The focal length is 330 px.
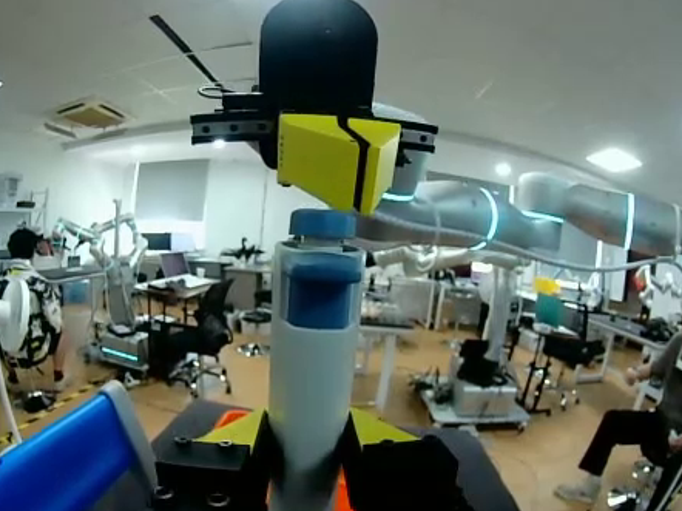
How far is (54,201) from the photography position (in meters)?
3.48

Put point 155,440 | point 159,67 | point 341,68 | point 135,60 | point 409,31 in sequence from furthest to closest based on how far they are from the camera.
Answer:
point 159,67 > point 135,60 > point 409,31 > point 155,440 > point 341,68

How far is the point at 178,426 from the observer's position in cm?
55.3

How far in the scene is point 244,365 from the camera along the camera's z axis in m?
2.74

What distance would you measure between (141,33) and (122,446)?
2.57 meters

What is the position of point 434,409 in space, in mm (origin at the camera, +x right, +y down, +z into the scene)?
(686, 1066, 2069)

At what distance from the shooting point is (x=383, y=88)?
2762 millimetres

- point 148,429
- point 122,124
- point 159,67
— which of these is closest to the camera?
point 148,429

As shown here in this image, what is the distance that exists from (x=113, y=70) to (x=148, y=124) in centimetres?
163.2

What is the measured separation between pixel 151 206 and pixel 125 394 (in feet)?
19.64

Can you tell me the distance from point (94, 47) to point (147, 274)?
3.46 m

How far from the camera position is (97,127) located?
320.2cm

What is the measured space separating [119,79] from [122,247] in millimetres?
1712

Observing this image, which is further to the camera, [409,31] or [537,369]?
[537,369]

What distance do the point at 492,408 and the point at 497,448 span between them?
0.31m

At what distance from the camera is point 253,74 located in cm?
254.3

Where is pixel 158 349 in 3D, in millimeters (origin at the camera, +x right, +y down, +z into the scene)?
(-1453, 737, 2247)

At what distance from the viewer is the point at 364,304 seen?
191.5 cm

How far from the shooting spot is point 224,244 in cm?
522.6

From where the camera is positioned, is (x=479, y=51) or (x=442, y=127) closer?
(x=479, y=51)

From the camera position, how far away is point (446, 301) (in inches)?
187.12

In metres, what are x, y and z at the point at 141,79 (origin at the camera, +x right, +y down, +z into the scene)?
(-1.773, -1.710, 2.310)

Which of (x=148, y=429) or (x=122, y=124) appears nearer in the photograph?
(x=148, y=429)
